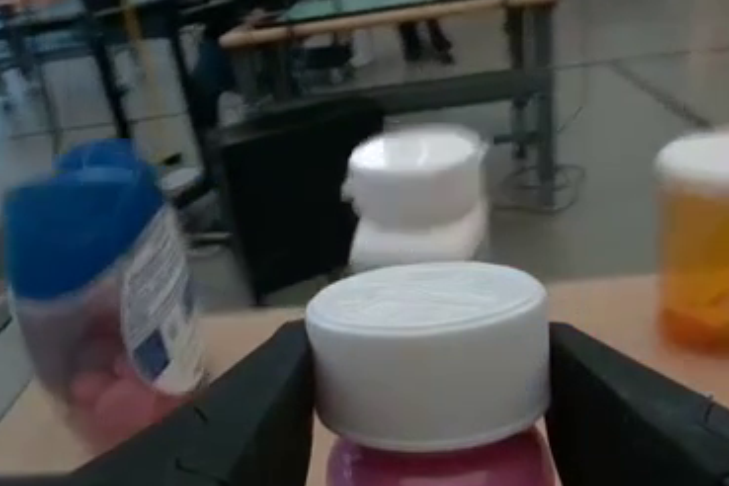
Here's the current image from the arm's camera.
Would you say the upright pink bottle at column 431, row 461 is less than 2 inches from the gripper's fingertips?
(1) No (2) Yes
2

